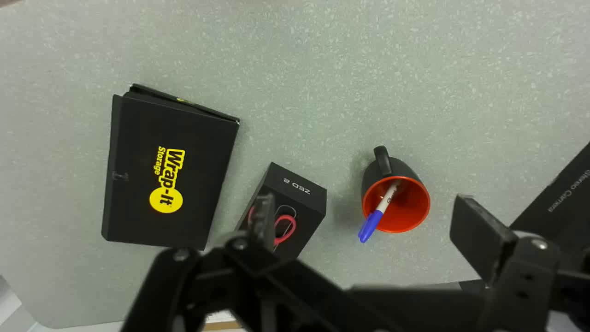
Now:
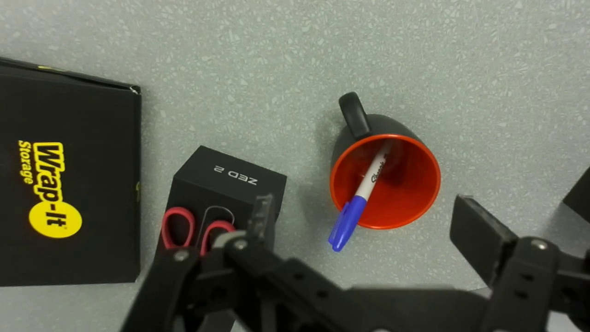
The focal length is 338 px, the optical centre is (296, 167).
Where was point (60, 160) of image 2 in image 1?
[180, 161]
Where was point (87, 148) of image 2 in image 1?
[199, 155]
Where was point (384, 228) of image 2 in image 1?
[391, 231]
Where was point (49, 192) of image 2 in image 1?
[167, 181]
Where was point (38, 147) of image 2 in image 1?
[170, 152]
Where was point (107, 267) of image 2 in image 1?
[188, 237]
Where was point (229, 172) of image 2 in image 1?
[293, 183]
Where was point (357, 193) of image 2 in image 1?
[377, 208]
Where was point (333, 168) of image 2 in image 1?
[366, 191]
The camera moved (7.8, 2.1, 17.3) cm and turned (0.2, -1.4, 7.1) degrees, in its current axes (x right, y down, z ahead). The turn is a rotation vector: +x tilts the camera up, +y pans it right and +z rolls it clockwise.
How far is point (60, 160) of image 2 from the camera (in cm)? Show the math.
Same point in image 1: (180, 161)
Lens distortion: small
Corrected for the turn = (180, 161) rotated by (-0.2, 1.4, -7.1) degrees = (189, 176)
Parallax in x = 189 − 60 = 129 px
Pixels from centre = 189 − 296 = -107 px
Depth = (focal length × move right − pixels from centre × move ahead) / parallax = (338 × 7.8 − (-107) × 17.3) / 129 = (2636.4 − (-1851.1)) / 129 = 4487.5 / 129 = 34.8 cm
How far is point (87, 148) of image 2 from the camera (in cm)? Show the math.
Same point in image 1: (199, 155)
Lens distortion: small
Corrected for the turn = (199, 155) rotated by (-0.2, 1.4, -7.1) degrees = (207, 168)
Parallax in x = 207 − 87 = 120 px
Pixels from centre = 207 − 296 = -89 px
Depth = (focal length × move right − pixels from centre × move ahead) / parallax = (338 × 7.8 − (-89) × 17.3) / 120 = (2636.4 − (-1539.7)) / 120 = 4176.1 / 120 = 34.8 cm
